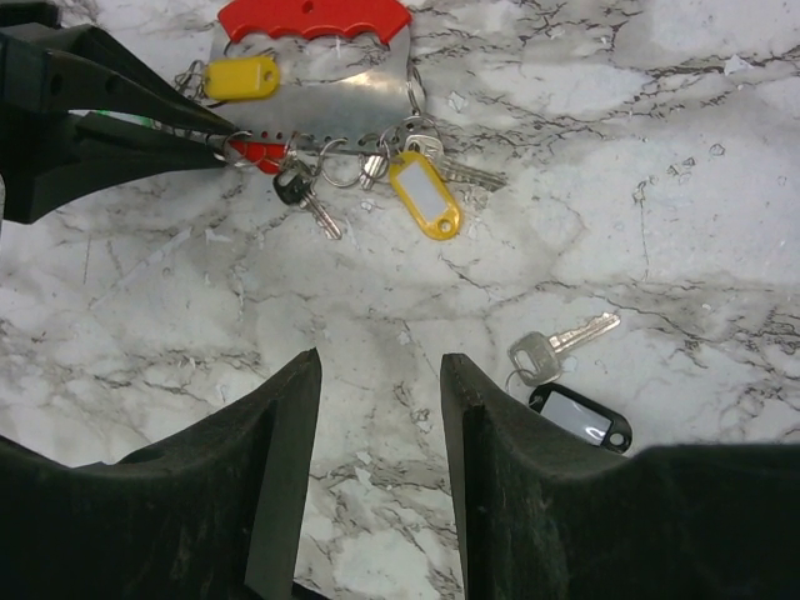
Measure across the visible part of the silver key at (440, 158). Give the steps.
True size: about 5.4 cm
Edges: (406, 139), (496, 190)
Apparent size = sqrt((496 - 406)^2 + (190 - 139)^2) = 103 px
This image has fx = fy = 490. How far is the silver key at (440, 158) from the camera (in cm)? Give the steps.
Depth = focal length * true size / apparent size = 490 * 5.4 / 103 = 25.7 cm
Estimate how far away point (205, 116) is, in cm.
25.3
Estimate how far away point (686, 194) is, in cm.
21.8
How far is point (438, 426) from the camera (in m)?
0.25
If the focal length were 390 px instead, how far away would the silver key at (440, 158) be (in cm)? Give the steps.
Depth = focal length * true size / apparent size = 390 * 5.4 / 103 = 20.4 cm
